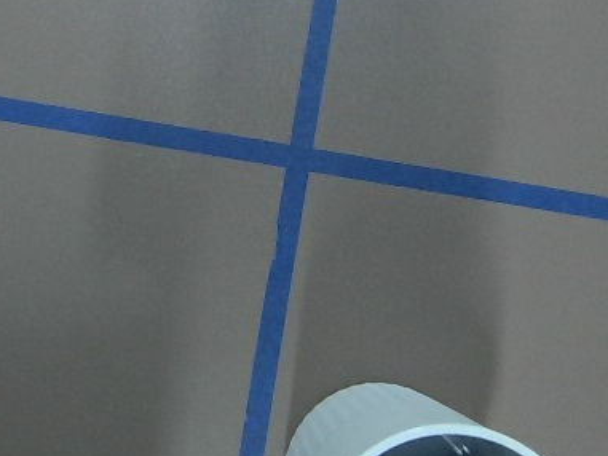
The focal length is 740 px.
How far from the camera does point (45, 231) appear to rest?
29.4 cm

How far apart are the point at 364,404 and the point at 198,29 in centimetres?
16.5

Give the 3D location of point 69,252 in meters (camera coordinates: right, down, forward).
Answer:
(-0.095, 0.010, 0.295)

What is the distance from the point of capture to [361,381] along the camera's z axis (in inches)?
12.06

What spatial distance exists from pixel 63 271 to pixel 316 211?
10.7 centimetres

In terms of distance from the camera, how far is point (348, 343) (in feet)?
1.01

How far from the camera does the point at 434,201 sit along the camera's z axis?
315mm

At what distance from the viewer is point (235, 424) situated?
0.982 feet

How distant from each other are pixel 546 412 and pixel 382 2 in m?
0.18

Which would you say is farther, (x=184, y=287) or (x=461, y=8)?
(x=461, y=8)

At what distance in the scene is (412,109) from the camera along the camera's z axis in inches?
12.43

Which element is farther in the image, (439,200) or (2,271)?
(439,200)

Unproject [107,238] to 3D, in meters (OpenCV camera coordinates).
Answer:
(-0.080, 0.004, 0.297)

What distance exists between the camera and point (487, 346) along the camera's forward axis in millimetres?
314

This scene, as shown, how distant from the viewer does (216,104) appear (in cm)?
30.6

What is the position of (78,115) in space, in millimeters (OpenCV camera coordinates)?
(-93, -47, 298)

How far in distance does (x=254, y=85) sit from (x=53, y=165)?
0.296 ft

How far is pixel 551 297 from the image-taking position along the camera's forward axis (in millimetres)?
319

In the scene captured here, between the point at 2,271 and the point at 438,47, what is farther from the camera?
the point at 438,47

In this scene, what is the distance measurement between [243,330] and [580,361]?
0.14 metres

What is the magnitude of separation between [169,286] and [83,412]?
60 millimetres
